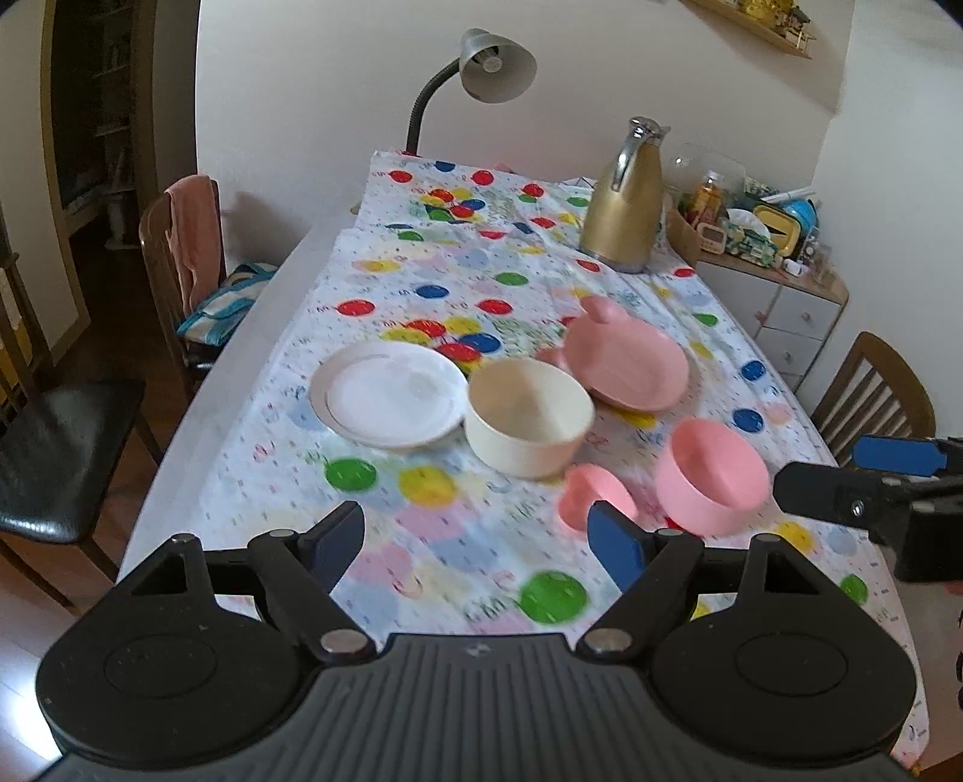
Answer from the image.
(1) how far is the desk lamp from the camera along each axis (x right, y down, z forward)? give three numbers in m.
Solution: 0.026, -0.612, 0.661
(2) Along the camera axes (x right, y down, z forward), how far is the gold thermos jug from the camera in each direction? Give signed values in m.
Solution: 0.259, -0.345, 0.711
